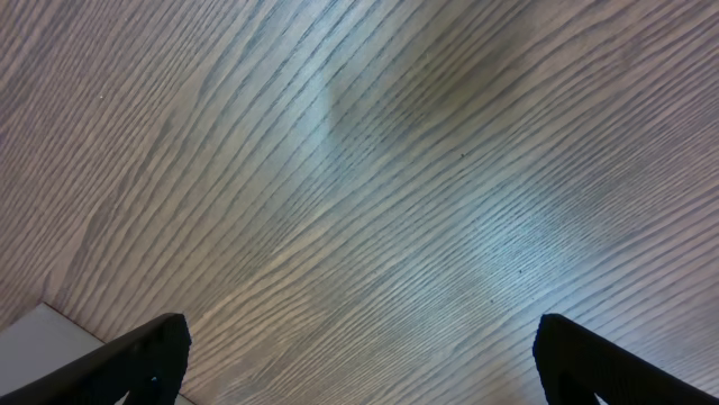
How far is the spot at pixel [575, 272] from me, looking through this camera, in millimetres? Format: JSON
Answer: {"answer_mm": 272}
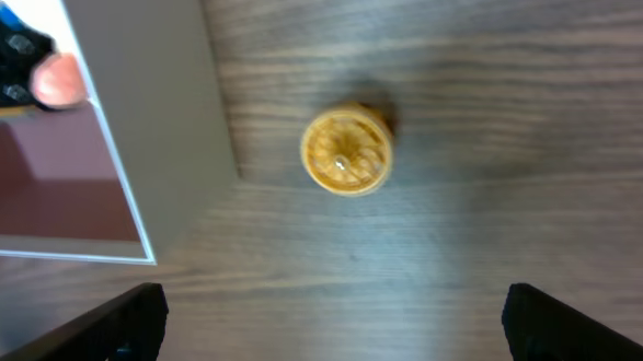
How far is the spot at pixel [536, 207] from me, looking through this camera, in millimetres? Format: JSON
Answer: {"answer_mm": 207}
